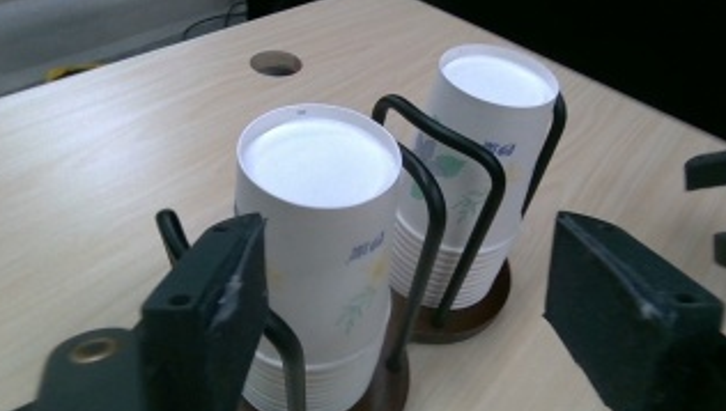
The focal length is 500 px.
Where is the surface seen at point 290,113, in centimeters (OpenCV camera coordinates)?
(-2.5, -3.2, 17.6)

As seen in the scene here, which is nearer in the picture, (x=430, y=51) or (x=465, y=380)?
(x=465, y=380)

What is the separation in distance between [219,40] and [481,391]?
40.9 centimetres

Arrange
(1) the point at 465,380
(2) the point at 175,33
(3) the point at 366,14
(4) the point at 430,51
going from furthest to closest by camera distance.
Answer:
(2) the point at 175,33, (3) the point at 366,14, (4) the point at 430,51, (1) the point at 465,380

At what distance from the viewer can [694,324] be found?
2.55 inches

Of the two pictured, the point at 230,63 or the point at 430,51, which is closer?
the point at 230,63

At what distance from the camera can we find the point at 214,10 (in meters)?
1.902

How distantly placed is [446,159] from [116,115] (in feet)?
0.948

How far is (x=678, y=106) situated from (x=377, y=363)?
0.697 m

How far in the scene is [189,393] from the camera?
70mm

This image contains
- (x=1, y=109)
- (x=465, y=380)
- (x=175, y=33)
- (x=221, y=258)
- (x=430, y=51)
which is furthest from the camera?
(x=175, y=33)

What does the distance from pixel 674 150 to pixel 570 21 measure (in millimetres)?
419

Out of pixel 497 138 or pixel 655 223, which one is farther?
pixel 655 223

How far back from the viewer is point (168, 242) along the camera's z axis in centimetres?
15.0

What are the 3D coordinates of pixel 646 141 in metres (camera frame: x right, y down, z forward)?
(0.264, -0.060, 0.464)

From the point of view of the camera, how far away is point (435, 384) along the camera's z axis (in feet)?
0.860

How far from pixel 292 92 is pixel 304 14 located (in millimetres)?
164

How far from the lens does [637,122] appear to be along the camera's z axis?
0.485 metres

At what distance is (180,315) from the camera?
0.067m

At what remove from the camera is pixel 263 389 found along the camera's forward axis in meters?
0.212

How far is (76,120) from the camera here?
38.0 centimetres

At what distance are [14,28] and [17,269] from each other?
1.559m

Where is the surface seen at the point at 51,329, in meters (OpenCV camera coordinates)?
(-0.162, 0.065, 0.255)
